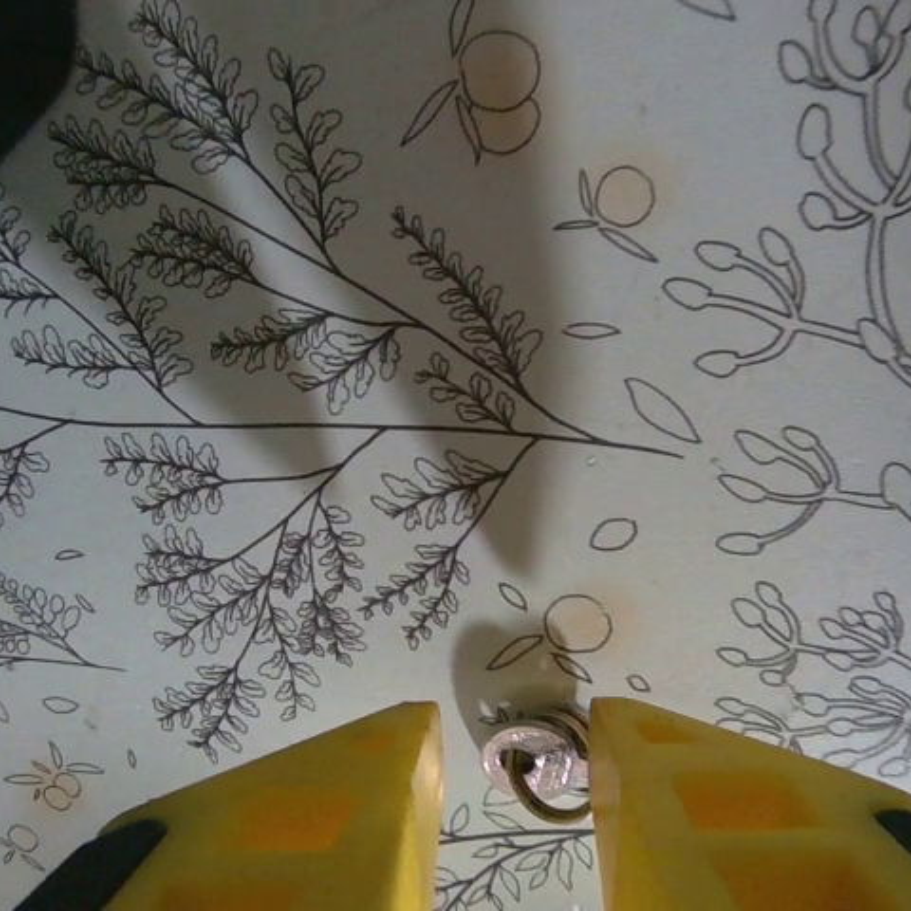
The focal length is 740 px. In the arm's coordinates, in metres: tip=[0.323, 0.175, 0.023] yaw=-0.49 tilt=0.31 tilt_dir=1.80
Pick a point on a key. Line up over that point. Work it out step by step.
Key: at (536, 769)
Where the gripper would land: (531, 691)
Gap right in the image ≈ 0.001 m
Gap up in the image ≈ -0.012 m
Image right, in the arm's axes = (cos(yaw), sin(yaw)) = (cos(-0.49), sin(-0.49)) = (0.882, -0.471)
Image up, in the arm's axes = (-sin(yaw), cos(yaw)) = (0.471, 0.882)
Move = gap right × image right + gap up × image up = 0.001 × (0.882, -0.471) + (-0.012) × (0.471, 0.882) = (-0.005, -0.011) m
Target = tip + move = (0.323, 0.175) + (-0.005, -0.011) = (0.318, 0.164) m
Length of the move = √((-0.005)² + (-0.011)²) = 0.012 m
Lined up before moving (within 0.02 m)? 0.012 < 0.02, so yes
